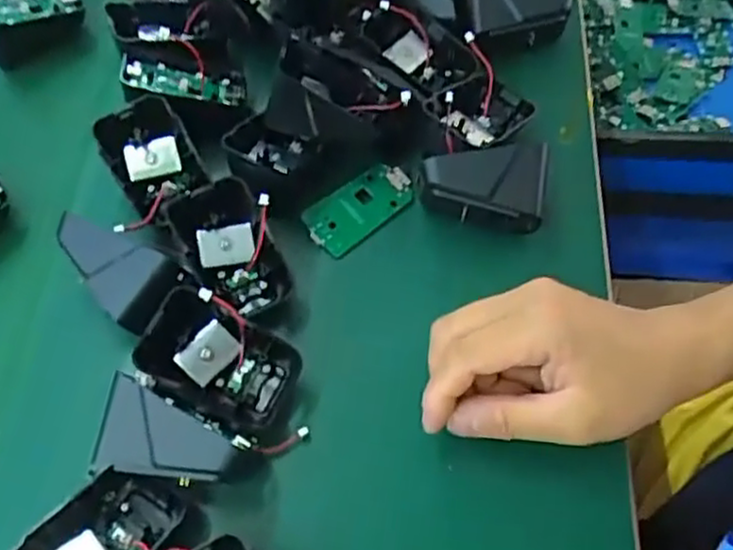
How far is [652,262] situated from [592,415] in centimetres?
54.2

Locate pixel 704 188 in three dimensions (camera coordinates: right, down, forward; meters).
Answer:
(0.282, -0.072, 0.598)

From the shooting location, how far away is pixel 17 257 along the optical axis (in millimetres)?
407

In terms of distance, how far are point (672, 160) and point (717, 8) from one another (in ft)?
0.86

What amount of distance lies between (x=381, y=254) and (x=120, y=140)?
6.01 inches

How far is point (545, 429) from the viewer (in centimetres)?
31.1

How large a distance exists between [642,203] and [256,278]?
397 mm

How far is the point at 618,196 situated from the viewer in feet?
2.04

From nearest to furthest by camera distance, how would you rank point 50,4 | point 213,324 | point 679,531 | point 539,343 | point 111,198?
point 539,343 → point 213,324 → point 111,198 → point 679,531 → point 50,4

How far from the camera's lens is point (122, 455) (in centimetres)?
30.4

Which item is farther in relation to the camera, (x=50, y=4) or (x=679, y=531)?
(x=50, y=4)

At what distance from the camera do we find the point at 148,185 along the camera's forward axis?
0.40 metres

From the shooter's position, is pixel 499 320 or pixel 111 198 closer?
pixel 499 320

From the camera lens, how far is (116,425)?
12.14 inches

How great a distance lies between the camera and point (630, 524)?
331 millimetres

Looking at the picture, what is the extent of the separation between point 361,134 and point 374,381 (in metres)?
0.13

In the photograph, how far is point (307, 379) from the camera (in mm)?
359

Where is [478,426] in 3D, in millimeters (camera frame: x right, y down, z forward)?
(49, 67, 316)

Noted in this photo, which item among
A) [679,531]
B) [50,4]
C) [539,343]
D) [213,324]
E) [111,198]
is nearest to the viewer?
[539,343]

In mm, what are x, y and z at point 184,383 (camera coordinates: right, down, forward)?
(-84, 50, 330)

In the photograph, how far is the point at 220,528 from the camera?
0.32 m

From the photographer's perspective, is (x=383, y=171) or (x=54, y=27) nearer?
(x=383, y=171)

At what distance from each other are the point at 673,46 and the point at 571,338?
532 mm
